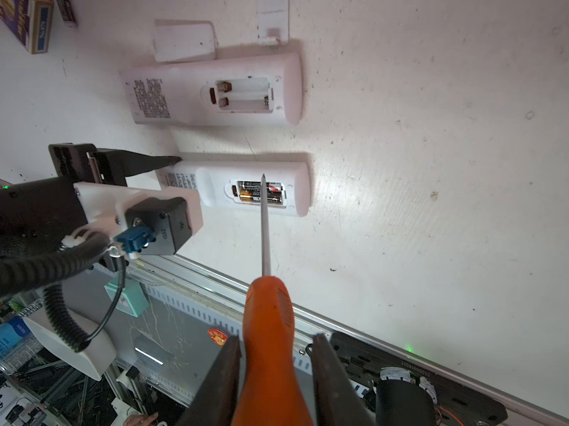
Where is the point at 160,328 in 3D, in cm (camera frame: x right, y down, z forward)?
(-26.1, 22.7, 49.2)

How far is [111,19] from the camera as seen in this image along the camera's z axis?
0.719ft

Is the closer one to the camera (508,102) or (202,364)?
(508,102)

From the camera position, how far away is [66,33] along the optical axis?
24.4 cm

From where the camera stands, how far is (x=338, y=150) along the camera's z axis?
0.678 feet

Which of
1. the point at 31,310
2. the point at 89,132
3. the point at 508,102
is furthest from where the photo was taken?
the point at 31,310

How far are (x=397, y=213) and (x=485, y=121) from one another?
84 mm

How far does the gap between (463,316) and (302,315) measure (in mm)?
177

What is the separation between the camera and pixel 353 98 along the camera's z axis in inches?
7.26

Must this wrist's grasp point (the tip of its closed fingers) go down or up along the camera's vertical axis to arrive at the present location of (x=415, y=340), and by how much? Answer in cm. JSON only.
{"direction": "down", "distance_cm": 9.0}

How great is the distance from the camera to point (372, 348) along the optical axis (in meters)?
0.309

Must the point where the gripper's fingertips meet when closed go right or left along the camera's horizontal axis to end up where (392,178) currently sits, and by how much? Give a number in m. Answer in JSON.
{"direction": "right", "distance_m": 0.094}

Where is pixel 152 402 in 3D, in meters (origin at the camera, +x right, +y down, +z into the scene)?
(-0.440, 0.591, 0.780)

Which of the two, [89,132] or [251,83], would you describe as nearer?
[251,83]

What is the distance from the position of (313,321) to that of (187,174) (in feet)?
0.774

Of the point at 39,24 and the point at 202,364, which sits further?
the point at 202,364

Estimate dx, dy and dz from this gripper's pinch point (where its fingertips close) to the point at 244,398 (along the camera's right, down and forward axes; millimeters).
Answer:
(-7, -2, -28)

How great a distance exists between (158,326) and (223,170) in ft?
1.365

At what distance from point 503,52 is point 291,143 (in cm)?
14.7

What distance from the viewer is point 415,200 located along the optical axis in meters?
0.205

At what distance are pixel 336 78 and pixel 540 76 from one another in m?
0.120

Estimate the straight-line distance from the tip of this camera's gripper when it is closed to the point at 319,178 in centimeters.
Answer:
15.7

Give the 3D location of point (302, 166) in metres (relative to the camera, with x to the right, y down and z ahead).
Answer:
(0.016, -0.039, 0.218)

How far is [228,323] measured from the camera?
393 mm

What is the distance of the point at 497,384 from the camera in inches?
10.48

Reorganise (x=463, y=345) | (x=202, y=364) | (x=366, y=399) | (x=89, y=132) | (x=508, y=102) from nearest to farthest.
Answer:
(x=366, y=399) < (x=508, y=102) < (x=463, y=345) < (x=89, y=132) < (x=202, y=364)

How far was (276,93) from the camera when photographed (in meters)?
0.179
